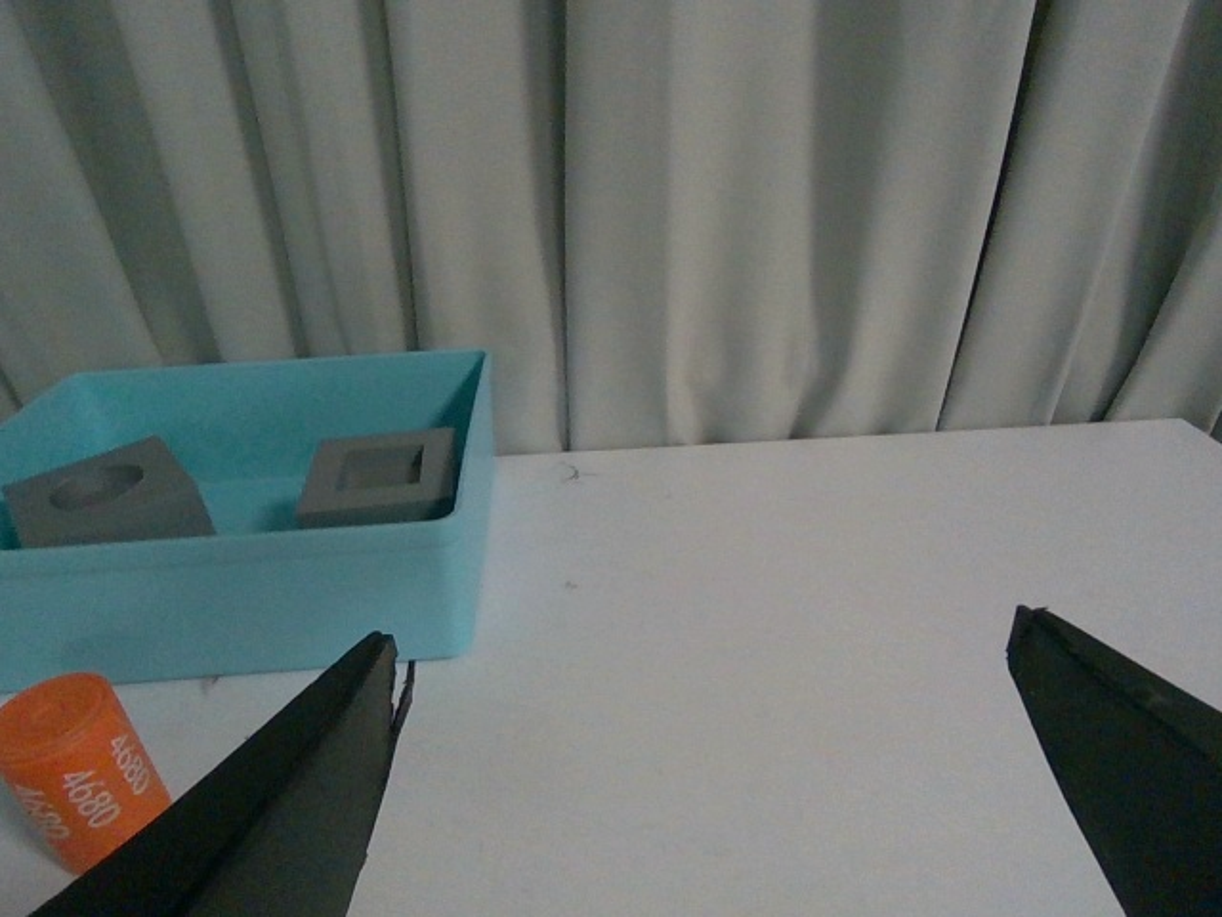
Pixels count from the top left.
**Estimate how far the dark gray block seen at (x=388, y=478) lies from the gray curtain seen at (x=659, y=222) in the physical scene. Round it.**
I get 10 inches.

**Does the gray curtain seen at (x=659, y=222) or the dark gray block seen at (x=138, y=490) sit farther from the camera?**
I think the gray curtain.

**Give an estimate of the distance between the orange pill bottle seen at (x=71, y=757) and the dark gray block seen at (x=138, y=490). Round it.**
Around 8 inches.

